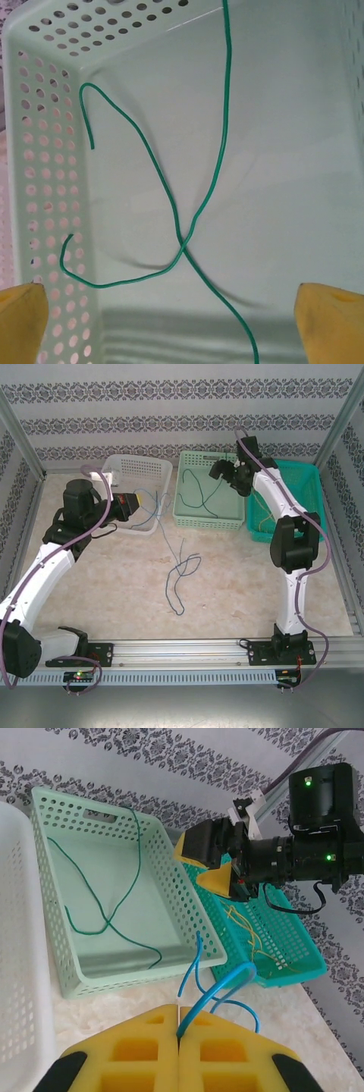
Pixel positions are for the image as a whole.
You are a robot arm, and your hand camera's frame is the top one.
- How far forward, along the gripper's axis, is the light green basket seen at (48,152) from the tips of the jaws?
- Looks like 0.183 m.
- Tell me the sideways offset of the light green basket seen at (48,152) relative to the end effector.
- For the light green basket seen at (48,152): 0.108 m left.
